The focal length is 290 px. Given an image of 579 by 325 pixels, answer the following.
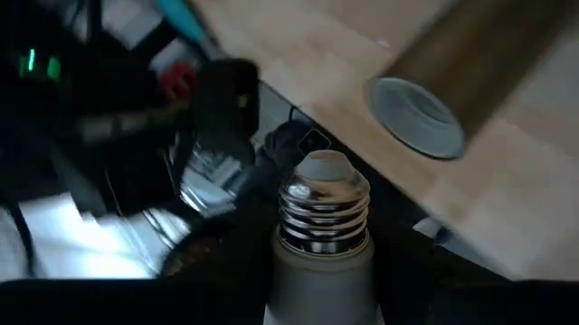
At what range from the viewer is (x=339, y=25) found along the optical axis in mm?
231

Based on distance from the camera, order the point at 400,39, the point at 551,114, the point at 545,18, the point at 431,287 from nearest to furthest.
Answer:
the point at 431,287 < the point at 545,18 < the point at 551,114 < the point at 400,39

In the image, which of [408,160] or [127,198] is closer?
[127,198]

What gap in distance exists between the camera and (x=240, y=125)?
17.0 centimetres

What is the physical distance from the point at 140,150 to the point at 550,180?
26.8 cm

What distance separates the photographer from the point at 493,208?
0.829 feet

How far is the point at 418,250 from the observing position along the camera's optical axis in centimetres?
7.0

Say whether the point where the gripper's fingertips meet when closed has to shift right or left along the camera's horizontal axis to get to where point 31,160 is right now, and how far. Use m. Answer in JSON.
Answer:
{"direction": "left", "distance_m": 0.146}

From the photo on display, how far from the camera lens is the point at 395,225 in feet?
0.280

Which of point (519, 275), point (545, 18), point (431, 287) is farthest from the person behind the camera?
point (519, 275)

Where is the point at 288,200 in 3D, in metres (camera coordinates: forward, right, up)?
(0.079, -0.001, -0.010)

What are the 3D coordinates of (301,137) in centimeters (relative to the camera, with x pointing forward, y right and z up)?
(49.0, 1.7, 4.5)

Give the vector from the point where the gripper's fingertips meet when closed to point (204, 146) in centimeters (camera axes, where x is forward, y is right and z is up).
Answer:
(10.0, -7.3, 3.1)

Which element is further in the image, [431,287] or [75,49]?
[75,49]

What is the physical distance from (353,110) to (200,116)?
0.185 metres

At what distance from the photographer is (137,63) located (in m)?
0.197

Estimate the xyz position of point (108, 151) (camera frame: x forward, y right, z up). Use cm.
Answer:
(18.9, -11.9, 0.9)

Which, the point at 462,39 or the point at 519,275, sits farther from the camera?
the point at 519,275

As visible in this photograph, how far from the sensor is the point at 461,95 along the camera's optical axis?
0.088 m

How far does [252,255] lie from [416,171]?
288 millimetres

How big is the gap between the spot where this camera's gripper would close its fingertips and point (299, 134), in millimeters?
393

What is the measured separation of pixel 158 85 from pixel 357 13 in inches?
5.72

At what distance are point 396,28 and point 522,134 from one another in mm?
97

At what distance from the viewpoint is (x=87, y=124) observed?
0.171 metres

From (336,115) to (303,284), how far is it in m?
0.319

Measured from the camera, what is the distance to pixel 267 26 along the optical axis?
336 mm

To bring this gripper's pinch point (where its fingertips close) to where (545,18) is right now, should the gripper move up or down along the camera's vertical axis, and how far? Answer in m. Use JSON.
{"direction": "up", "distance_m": 0.071}
